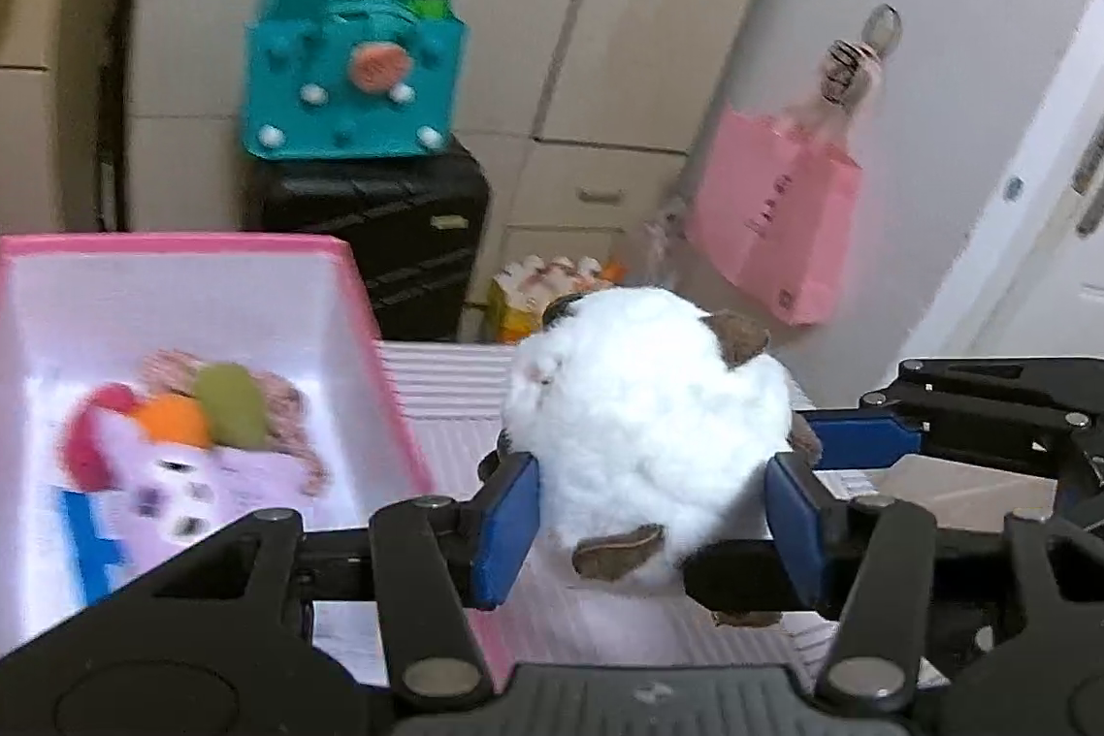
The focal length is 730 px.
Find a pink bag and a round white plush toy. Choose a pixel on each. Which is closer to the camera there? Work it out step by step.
Pink bag: pixel (776, 197), depth ≈ 114.8 cm
Round white plush toy: pixel (652, 406), depth ≈ 14.7 cm
Comparison: 14.7 < 114.8
Answer: round white plush toy
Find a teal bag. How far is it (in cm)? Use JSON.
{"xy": [350, 74], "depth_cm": 83.6}
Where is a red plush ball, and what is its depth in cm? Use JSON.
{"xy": [81, 455], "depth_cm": 28.1}
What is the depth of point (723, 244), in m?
1.233
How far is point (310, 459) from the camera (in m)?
0.362
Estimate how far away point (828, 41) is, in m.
1.160
